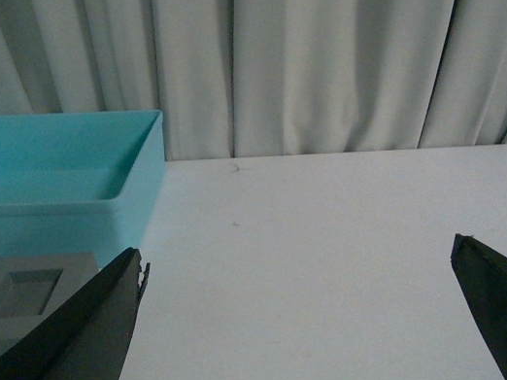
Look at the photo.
TCP approach offset of the square-recess cube at 21,290:
6.7 inches
wrist-cam TCP alignment to the square-recess cube at 21,290:
left 8.6 inches and down 8.1 inches
